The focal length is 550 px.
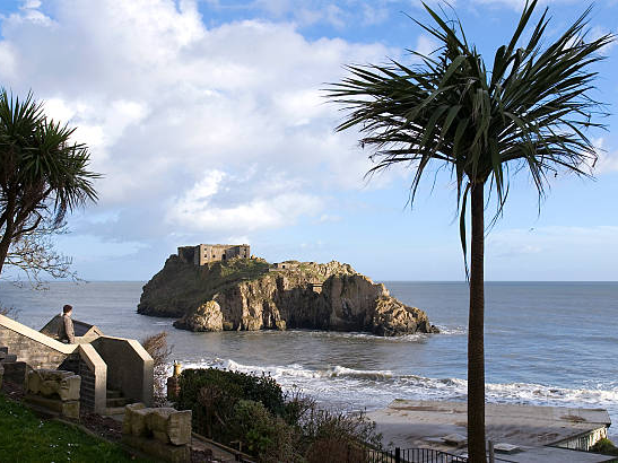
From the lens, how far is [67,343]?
42.0 feet

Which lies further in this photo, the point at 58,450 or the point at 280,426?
the point at 280,426

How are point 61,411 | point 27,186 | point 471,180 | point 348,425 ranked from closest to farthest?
1. point 471,180
2. point 61,411
3. point 348,425
4. point 27,186

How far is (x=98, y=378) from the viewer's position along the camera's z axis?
11.0 metres

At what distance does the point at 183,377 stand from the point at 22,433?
484 centimetres

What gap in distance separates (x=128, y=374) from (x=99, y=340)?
1.60m

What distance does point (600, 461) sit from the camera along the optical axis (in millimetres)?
12469

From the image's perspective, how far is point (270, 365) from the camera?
161 feet

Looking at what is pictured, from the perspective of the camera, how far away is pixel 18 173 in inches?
509

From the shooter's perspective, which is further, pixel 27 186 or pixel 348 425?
pixel 27 186

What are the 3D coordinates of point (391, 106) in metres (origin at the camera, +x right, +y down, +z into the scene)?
(1.06, -1.60, 7.01)

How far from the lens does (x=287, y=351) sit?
59.3 metres

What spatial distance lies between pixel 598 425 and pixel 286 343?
47.7 metres

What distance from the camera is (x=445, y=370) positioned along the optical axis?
44896 millimetres

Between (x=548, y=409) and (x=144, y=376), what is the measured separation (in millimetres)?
21668

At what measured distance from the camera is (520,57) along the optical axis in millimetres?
6687

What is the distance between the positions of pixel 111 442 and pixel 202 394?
9.29 ft

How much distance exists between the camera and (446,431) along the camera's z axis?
19610mm

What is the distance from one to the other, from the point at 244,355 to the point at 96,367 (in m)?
47.3

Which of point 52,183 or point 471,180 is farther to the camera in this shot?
point 52,183

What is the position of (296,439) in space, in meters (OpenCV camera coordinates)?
(-0.20, 3.39, 8.93)

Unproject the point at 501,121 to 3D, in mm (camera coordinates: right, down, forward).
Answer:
(2338, -1340, 6658)

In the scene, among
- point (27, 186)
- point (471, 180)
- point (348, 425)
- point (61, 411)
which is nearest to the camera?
point (471, 180)
